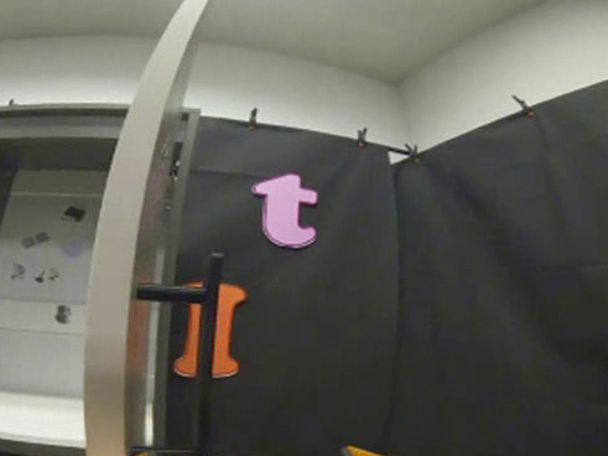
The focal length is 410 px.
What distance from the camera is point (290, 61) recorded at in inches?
85.23

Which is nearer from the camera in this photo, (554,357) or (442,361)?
(554,357)

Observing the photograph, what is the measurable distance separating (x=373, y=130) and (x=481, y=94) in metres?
0.72

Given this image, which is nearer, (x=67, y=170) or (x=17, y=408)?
(x=17, y=408)

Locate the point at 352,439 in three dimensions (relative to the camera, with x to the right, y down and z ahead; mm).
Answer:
(155, 641, 932)

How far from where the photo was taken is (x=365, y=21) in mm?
1881

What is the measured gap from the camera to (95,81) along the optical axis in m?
1.53

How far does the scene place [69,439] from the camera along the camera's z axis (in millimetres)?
413

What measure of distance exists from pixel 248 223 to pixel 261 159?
238 millimetres

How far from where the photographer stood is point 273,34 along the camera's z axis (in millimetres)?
1995

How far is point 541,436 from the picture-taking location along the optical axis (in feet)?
2.04

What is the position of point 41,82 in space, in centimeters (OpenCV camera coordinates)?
(-113.4, -84.5, 141.6)

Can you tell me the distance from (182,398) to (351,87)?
2142 millimetres

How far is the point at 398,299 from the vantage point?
1.12 m

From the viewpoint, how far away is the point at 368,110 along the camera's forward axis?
89.47 inches

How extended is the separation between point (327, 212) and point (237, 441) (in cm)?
75.5

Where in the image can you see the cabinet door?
[130,259]

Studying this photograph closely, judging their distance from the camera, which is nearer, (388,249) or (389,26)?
(388,249)
